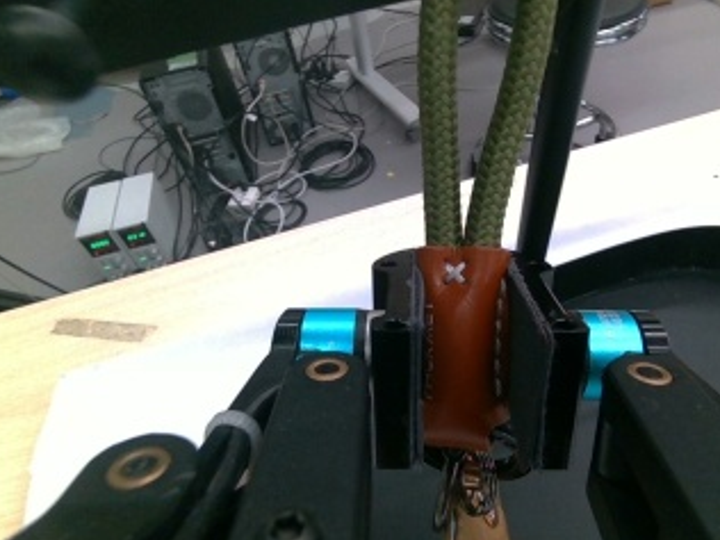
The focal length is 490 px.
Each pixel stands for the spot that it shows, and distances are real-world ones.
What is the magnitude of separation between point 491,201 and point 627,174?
0.28 metres

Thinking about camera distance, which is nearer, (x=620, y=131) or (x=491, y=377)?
(x=491, y=377)

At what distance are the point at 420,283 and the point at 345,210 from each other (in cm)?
122.3

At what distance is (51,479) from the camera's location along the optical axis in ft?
0.76

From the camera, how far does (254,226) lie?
129.0cm

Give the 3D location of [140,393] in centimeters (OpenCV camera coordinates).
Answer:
(-10.8, 6.1, 25.5)

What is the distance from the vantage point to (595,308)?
0.755 ft

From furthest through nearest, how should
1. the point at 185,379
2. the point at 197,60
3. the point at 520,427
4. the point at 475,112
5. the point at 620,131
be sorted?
the point at 475,112
the point at 620,131
the point at 197,60
the point at 185,379
the point at 520,427

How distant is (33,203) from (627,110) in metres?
1.83

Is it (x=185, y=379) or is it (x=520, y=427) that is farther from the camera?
(x=185, y=379)

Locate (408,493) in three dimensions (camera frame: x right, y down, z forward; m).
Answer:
(0.019, 0.088, 0.192)

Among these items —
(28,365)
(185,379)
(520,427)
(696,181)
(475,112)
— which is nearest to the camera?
(520,427)

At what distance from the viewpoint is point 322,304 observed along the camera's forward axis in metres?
0.29

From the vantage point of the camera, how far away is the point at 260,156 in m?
1.50

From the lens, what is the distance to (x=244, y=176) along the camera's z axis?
1385 millimetres

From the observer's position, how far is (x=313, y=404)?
64 mm

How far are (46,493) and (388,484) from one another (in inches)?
5.94

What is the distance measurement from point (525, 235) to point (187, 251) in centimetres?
120.4

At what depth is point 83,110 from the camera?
194.6 centimetres

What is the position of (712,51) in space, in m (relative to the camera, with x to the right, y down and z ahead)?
(1.237, -0.772, 1.610)

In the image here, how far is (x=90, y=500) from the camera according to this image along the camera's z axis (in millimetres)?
55

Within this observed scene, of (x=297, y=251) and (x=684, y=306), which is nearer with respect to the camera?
(x=684, y=306)

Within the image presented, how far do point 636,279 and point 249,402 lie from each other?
0.732ft
